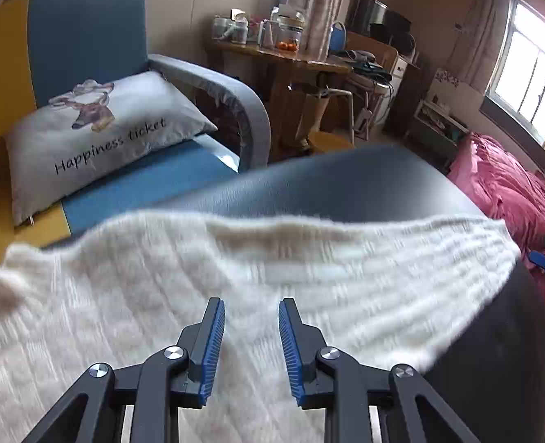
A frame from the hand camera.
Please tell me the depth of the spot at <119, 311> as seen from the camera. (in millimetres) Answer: 112 millimetres
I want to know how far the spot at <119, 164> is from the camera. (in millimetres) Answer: 464 millimetres
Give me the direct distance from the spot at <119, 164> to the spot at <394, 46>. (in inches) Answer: 86.8 inches
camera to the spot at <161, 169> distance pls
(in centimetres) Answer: 50.9 centimetres
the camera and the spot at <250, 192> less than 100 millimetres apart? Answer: No
